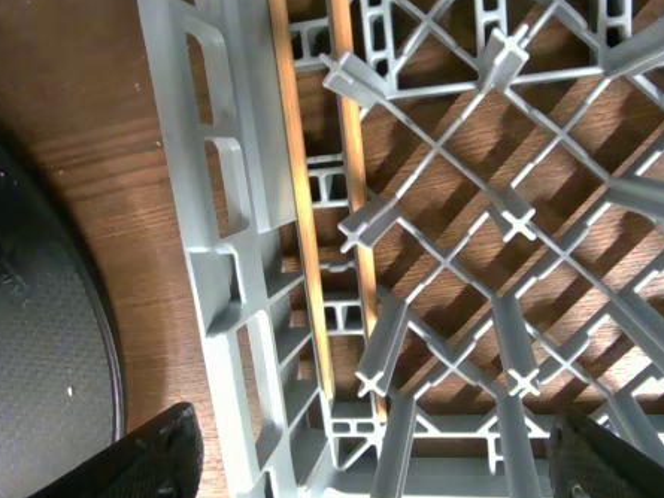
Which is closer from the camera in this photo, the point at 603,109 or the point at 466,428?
the point at 603,109

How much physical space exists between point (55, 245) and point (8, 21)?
0.127m

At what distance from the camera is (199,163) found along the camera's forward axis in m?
0.164

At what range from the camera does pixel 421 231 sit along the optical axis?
247mm

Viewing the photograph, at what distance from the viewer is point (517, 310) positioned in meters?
0.206

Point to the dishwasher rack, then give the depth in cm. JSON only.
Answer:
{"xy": [521, 224], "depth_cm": 14.5}

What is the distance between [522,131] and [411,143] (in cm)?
5.3

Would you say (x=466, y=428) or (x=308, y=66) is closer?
(x=308, y=66)

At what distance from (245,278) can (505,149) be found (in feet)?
0.445

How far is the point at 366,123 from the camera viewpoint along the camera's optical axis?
24.1cm

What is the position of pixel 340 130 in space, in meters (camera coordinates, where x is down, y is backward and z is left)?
(-0.060, -0.245, -0.005)

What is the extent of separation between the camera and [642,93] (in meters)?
0.207

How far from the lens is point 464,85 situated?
0.209m

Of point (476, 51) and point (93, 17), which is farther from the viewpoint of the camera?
point (93, 17)

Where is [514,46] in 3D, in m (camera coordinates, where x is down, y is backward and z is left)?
(-0.058, -0.134, -0.052)

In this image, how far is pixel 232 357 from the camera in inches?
6.96

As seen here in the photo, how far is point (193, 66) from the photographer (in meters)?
0.261

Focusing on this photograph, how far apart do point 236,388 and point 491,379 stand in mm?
134
